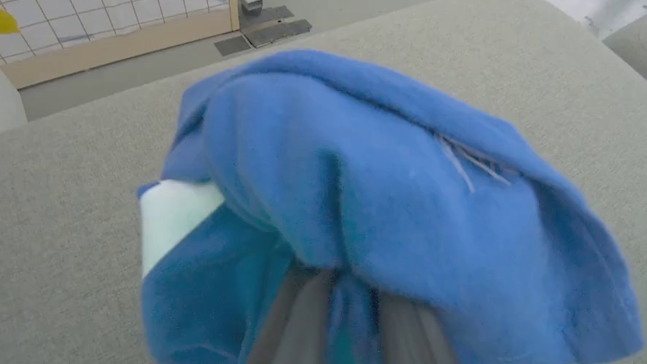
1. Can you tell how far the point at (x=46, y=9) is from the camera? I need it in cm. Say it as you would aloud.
sixty-two centimetres
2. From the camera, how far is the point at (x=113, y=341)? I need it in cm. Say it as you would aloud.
twenty centimetres
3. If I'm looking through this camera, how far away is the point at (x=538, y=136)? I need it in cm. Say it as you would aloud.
thirty-four centimetres
